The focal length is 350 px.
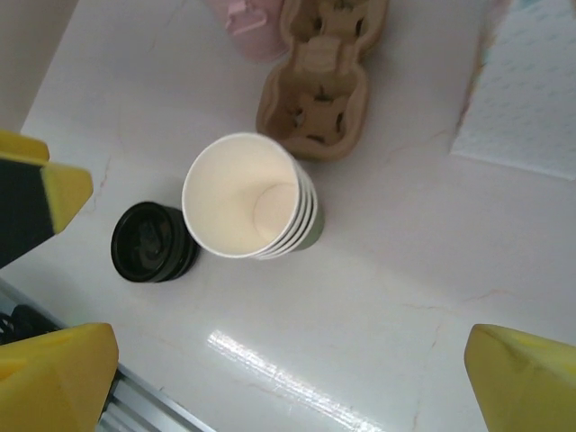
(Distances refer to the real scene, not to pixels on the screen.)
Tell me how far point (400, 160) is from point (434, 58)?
11.7 centimetres

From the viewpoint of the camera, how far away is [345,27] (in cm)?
38.9

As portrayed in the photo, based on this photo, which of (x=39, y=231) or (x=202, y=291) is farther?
(x=202, y=291)

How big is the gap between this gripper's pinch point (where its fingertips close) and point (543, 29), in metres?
0.19

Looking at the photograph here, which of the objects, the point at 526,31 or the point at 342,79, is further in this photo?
the point at 342,79

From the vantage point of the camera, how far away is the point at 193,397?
0.41 meters

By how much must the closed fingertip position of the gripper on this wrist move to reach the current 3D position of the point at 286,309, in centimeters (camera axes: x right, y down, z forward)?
(-0.1, 6.8, 29.3)

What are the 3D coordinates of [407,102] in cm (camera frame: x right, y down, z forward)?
(13.0, -12.3, 37.9)

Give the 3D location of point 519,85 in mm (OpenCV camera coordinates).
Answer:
(142, -80, 213)

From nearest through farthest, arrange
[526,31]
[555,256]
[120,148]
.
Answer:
[526,31]
[555,256]
[120,148]

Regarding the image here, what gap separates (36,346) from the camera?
77mm

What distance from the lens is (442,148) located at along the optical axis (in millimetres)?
361

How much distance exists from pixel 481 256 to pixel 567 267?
70 millimetres

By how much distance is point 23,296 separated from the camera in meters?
0.51

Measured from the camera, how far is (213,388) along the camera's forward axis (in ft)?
1.31

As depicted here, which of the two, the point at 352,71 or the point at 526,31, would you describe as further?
the point at 352,71

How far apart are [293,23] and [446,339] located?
35.4 cm

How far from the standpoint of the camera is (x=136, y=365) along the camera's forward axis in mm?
433

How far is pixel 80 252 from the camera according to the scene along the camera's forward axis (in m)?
0.48

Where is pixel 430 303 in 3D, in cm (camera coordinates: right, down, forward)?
(14.1, 8.6, 34.4)

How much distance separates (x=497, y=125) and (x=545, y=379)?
25.2cm

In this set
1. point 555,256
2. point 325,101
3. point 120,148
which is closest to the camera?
point 555,256

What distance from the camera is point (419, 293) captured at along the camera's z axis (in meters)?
0.35

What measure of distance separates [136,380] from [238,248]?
26.9 centimetres

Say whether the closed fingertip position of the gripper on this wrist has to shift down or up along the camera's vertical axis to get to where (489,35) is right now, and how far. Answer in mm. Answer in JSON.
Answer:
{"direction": "up", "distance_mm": 135}

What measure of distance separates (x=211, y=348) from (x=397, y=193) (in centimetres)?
27.0

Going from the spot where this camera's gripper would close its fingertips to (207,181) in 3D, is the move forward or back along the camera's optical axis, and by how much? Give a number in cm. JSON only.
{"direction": "forward", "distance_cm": 18.6}
